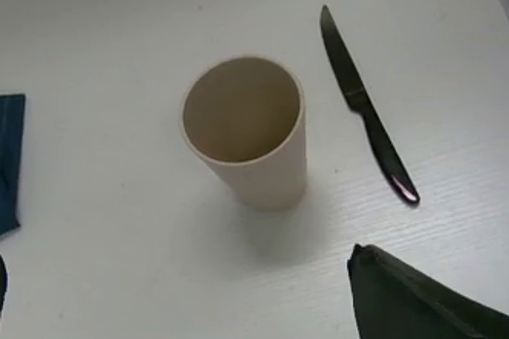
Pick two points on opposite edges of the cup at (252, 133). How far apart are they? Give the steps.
True span ≈ 8.1 cm
Opposite edges: (186, 136), (303, 131)
Span in pixels = √((303 − 186)² + (136 − 131)²) = 117 px
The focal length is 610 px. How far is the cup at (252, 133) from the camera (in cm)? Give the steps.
Distance = focal length × true span / span in pixels = 610 × 8.1 / 117 = 42.2 cm
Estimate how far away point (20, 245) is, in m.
0.566
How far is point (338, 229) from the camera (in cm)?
48.7
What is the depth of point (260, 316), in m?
0.478
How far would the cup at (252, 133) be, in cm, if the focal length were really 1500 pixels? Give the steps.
Distance = focal length × true span / span in pixels = 1500 × 8.1 / 117 = 103.8 cm
